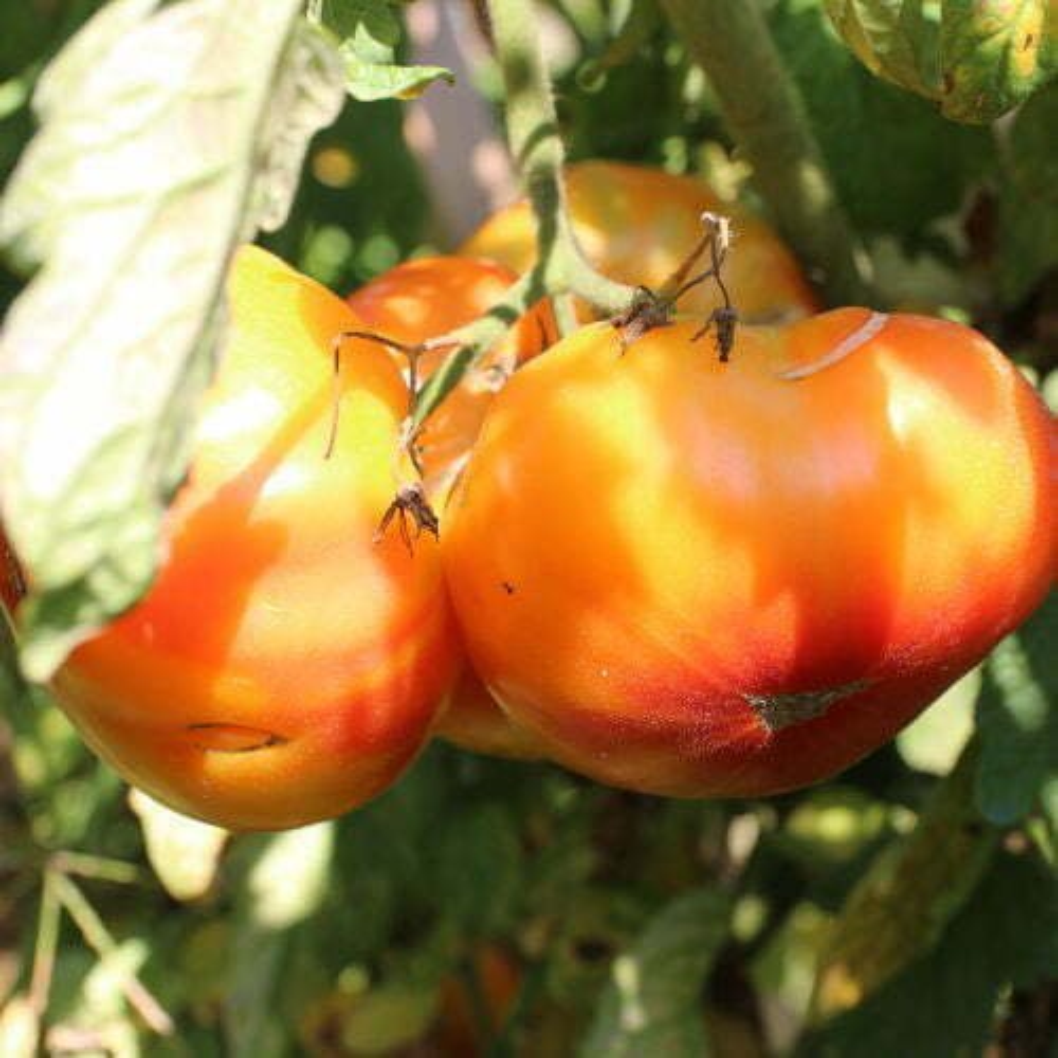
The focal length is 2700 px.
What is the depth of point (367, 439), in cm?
41.4
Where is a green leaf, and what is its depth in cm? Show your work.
Pixel: (906, 896)
Edge pixels: (822, 1014), (976, 754)
Size in the image = √((976 - 822)² + (1014 - 754)²) = 302 px
True size ≈ 6.0 cm
Depth = focal length · true size / size in the image = 2700 · 6.0 / 302 = 53.6 cm
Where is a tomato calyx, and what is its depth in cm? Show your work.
Pixel: (682, 284)
Edge pixels: (623, 352), (731, 225)
Size in the image = √((731 - 623)² + (352 - 225)²) = 167 px
True size ≈ 2.5 cm
Depth = focal length · true size / size in the image = 2700 · 2.5 / 167 = 40.4 cm
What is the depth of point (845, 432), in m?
0.398
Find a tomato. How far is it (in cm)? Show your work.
Pixel: (278, 587)
Edge pixels: (240, 828), (320, 286)
Size in the image = √((320 - 240)² + (828 - 286)²) = 548 px
True size ≈ 8.3 cm
Depth = focal length · true size / size in the image = 2700 · 8.3 / 548 = 40.9 cm
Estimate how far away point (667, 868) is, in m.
0.646
